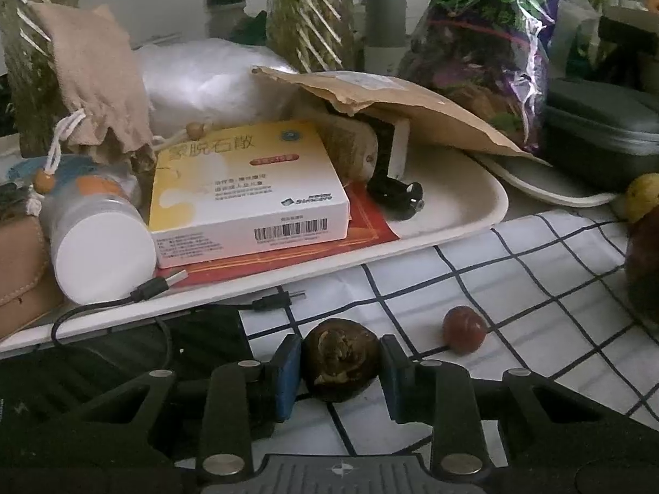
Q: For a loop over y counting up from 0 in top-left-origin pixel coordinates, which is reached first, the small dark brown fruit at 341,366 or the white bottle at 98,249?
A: the white bottle
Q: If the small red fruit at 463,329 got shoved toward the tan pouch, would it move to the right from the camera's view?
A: no
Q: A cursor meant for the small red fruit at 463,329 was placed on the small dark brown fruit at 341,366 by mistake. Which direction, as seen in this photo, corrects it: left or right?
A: right
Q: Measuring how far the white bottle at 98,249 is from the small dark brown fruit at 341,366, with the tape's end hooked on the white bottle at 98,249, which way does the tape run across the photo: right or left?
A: right
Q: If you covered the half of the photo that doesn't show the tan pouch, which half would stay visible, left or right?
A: left
